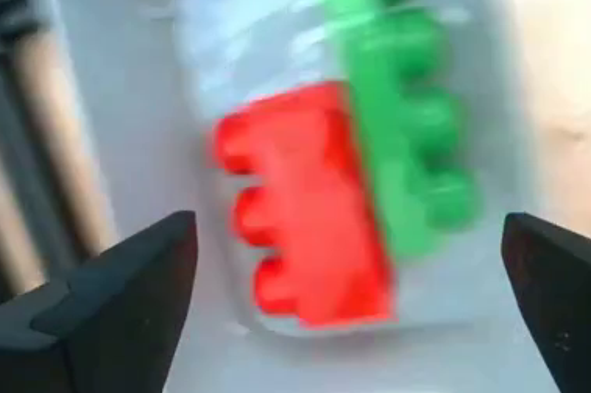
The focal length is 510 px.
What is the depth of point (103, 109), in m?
0.181
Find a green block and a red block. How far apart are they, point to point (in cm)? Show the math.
Green block: pixel (406, 88), depth: about 18.5 cm
Red block: pixel (303, 206), depth: about 20.4 cm
Difference in the image plane: about 5.9 cm
Depth difference = 20.4 - 18.5 = 1.9 cm
Straight-line distance = sqrt(difference in the image plane^2 + depth difference^2) = sqrt(5.9^2 + 1.9^2) = 6.2 cm
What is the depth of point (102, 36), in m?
0.185
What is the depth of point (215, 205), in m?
0.239
